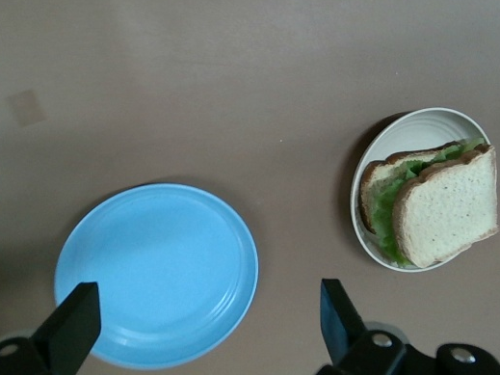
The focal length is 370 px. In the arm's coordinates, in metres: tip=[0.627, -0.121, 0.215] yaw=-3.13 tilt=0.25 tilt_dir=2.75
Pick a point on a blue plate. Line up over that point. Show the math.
Blue plate: pixel (168, 252)
Where the gripper would land: (174, 170)
Offset right in the image ≈ -0.012 m
Offset up in the image ≈ -0.084 m
Image right, in the arm's axes = (cos(yaw), sin(yaw)) = (cos(-3.13), sin(-3.13)) = (-1.000, -0.012)
Image up, in the arm's axes = (-sin(yaw), cos(yaw)) = (0.012, -1.000)
Move = offset right * image right + offset up * image up = -0.012 * (-1.000, -0.012) + (-0.084) * (0.012, -1.000) = (0.011, 0.084) m
New position = tip + move = (0.627, -0.121) + (0.011, 0.084) = (0.638, -0.037) m
Distance to move = sqrt(0.011^2 + 0.084^2) = 0.085 m
Lined up before the move (within 0.02 m)? 0.085 >= 0.02, so no
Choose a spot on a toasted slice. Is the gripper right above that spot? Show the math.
Toasted slice: pixel (446, 206)
Where the gripper would land: (174, 170)
Offset right in the image ≈ 0.285 m
Offset up in the image ≈ -0.051 m
Image right, in the arm's axes = (cos(yaw), sin(yaw)) = (cos(-3.13), sin(-3.13)) = (-1.000, -0.012)
Image up, in the arm's axes = (-sin(yaw), cos(yaw)) = (0.012, -1.000)
Move = offset right * image right + offset up * image up = 0.285 * (-1.000, -0.012) + (-0.051) * (0.012, -1.000) = (-0.286, 0.048) m
New position = tip + move = (0.627, -0.121) + (-0.286, 0.048) = (0.341, -0.073) m
Distance to move = sqrt((-0.286)^2 + 0.048^2) = 0.290 m
Lined up (within 0.02 m)? 0.290 >= 0.02, so no
